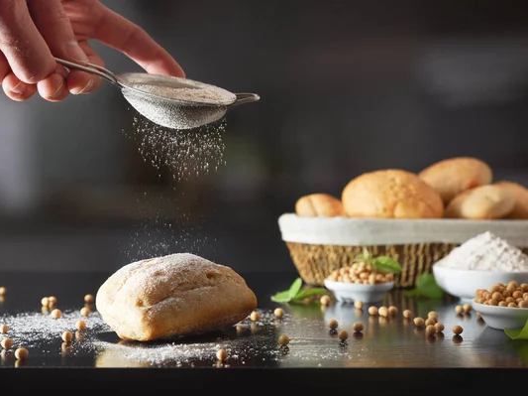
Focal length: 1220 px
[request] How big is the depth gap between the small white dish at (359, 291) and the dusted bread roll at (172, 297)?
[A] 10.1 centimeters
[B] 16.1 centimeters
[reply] B
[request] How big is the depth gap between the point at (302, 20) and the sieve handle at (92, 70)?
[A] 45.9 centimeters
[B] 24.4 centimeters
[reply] A
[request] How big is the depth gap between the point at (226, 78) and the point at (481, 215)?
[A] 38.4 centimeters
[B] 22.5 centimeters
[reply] B
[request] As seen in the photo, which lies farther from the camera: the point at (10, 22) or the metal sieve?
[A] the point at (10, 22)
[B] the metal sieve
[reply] B
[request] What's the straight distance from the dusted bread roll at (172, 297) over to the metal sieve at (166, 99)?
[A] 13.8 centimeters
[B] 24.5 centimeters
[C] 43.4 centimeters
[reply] A
